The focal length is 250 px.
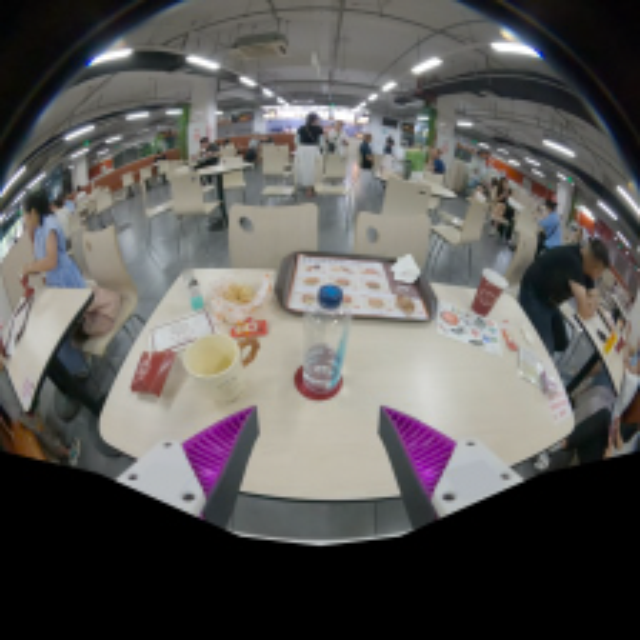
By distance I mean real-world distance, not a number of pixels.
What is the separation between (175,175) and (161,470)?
8.039 ft

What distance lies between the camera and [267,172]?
3300mm

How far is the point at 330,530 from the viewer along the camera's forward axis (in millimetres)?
749

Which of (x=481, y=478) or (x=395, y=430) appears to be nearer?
(x=481, y=478)

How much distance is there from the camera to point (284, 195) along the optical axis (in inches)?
96.27

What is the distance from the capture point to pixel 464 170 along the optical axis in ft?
16.304

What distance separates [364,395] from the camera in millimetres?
438

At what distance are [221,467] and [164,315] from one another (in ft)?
1.948

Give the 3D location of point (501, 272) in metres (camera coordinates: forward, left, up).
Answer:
(2.576, -2.339, 0.595)

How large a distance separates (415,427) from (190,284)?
0.570m

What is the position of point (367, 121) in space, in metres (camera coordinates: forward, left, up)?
(5.320, -1.296, 5.610)

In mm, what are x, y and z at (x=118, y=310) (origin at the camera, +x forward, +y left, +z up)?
(925, 1007, 43)

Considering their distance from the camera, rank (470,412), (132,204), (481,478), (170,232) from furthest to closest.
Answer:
(132,204), (170,232), (470,412), (481,478)

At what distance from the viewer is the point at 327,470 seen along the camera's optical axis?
333mm

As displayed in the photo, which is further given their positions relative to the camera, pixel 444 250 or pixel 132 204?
pixel 132 204

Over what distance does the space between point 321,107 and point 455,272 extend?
6152 millimetres

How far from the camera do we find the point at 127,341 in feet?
4.686

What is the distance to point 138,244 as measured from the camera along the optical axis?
2.528 metres

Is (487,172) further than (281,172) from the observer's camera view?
Yes

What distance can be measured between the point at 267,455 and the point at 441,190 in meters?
2.584

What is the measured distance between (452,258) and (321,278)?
2.547m

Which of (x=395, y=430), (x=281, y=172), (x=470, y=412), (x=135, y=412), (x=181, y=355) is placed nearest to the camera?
(x=395, y=430)

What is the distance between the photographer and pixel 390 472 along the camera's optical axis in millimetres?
330
